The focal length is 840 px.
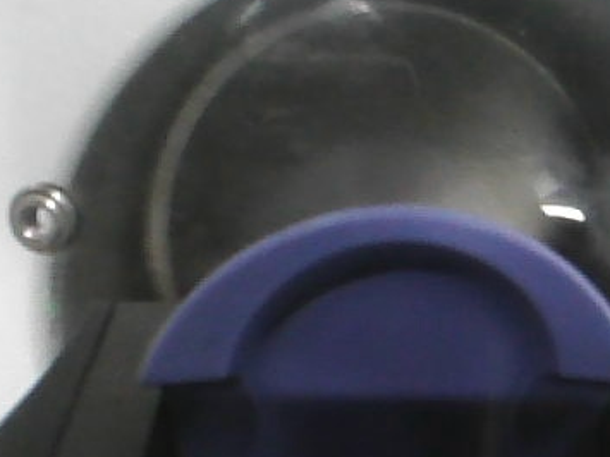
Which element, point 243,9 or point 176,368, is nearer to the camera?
point 176,368

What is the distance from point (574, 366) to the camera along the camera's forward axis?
92mm

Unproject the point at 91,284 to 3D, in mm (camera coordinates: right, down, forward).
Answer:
(-56, 15, 232)

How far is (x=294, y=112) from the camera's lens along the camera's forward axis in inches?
8.97

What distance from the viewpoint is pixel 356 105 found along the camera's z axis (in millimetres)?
228

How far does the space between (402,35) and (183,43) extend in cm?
5.8

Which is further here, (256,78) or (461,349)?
(256,78)

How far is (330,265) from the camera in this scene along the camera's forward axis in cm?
9.2

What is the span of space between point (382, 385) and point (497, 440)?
0.01 metres

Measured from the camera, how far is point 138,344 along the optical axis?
10.2 centimetres

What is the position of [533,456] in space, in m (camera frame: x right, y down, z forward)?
(0.026, 0.026, 0.094)

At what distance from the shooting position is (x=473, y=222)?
91 millimetres

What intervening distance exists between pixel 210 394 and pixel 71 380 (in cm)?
1.5

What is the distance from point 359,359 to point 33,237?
6.03 inches

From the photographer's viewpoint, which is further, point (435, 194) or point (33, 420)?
point (435, 194)

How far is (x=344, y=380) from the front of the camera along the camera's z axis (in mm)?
96

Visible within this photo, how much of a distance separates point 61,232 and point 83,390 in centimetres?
14.1

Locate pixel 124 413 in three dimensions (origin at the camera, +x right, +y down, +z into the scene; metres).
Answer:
(-0.019, 0.019, 0.092)

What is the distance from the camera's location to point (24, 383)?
230 millimetres

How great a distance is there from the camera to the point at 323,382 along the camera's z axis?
9.6 cm

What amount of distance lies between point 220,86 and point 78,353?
13.5 centimetres
